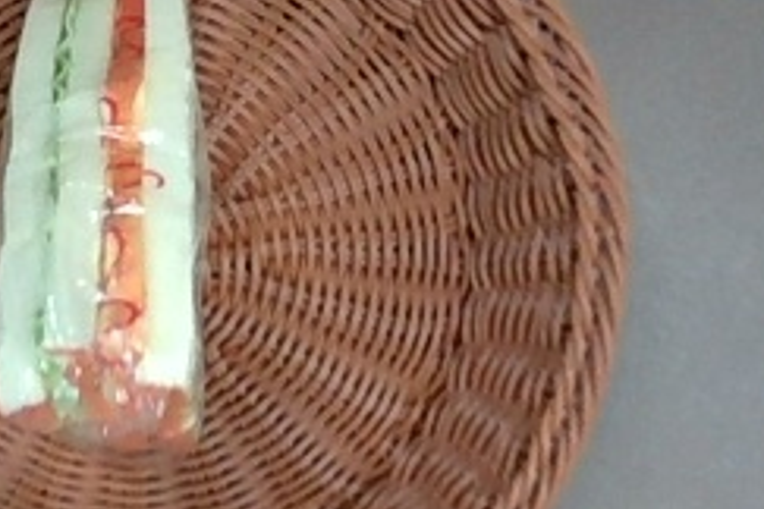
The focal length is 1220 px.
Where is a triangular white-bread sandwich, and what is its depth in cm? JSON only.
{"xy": [99, 205], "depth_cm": 30.7}
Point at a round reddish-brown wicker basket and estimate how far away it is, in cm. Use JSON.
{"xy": [413, 293], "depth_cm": 40.0}
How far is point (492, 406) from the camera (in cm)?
38.8
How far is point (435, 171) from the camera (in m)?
0.392
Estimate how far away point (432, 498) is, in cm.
39.3
